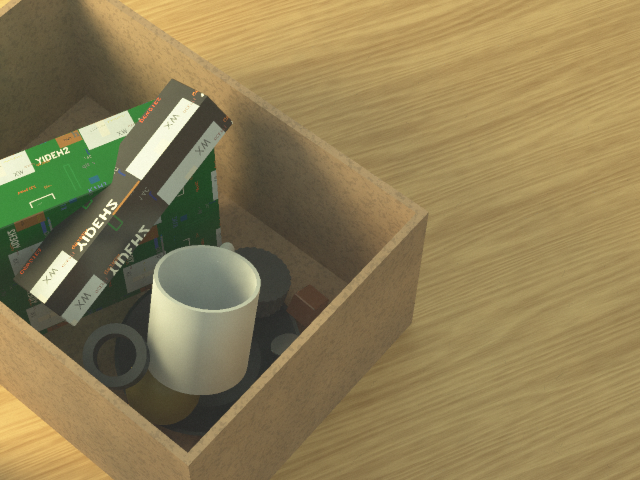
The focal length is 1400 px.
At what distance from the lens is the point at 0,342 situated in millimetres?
1032

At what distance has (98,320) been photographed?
1.161 meters

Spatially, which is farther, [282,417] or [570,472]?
[570,472]

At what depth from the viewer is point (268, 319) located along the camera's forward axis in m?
1.149

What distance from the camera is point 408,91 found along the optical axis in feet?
4.256

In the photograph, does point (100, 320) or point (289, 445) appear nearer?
point (289, 445)

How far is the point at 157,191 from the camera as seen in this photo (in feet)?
3.378

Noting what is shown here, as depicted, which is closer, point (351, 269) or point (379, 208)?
point (379, 208)

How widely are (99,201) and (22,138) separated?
0.244m

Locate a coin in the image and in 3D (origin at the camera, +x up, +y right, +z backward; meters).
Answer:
(282, 343), at (-0.083, -0.030, -1.125)

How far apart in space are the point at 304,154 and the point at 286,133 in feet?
0.070

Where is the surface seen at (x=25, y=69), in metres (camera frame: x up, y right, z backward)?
(0.144, -0.249, -1.184)

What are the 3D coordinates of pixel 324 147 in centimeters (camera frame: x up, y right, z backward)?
(7.0, 0.3, -105.3)

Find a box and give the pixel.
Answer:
(125,202)

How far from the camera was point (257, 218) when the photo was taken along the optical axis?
3.990ft

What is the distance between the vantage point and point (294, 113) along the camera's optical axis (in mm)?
1281

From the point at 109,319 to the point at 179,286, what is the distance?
0.124 metres

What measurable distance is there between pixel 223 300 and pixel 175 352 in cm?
7.5

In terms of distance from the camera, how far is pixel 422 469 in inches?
43.27
